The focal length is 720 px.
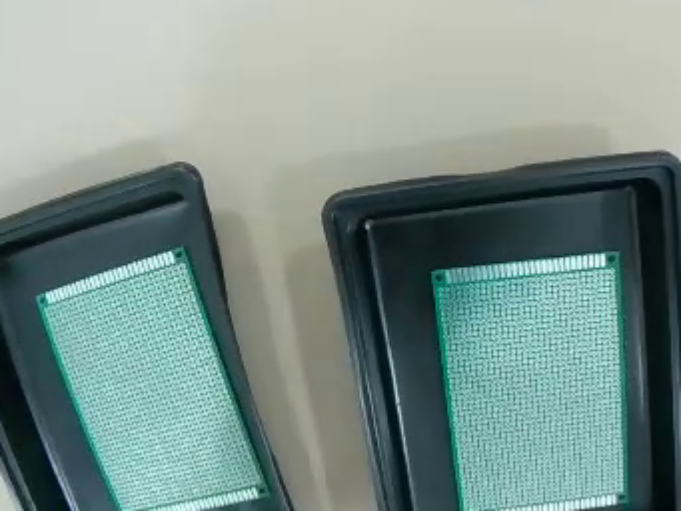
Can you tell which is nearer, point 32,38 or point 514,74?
point 514,74

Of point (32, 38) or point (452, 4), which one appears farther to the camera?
point (32, 38)

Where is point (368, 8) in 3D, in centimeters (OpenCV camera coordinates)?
(0.9, -10.2, 28.4)

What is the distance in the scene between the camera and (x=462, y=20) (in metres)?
0.281

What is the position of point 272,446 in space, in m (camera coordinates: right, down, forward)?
(-0.032, 0.085, 0.316)

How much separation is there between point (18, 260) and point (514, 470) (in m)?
0.246

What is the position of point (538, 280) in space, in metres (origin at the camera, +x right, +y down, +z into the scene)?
(0.082, 0.010, 0.290)

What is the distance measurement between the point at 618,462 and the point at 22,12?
343 mm

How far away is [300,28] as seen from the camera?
0.947 feet

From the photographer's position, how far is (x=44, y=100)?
30.5 cm

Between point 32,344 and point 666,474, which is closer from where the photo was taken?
point 666,474

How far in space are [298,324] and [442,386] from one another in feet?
0.220

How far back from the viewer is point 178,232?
30.2 centimetres

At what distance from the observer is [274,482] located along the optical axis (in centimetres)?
28.6

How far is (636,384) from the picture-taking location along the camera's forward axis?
29.1 cm

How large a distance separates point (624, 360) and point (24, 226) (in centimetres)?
25.9

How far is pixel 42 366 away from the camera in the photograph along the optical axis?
12.61 inches

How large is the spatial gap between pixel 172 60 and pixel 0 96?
0.288 feet

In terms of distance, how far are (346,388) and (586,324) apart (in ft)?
0.351

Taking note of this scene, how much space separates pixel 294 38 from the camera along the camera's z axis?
29.0 cm

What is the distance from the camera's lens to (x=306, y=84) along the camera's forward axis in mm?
292
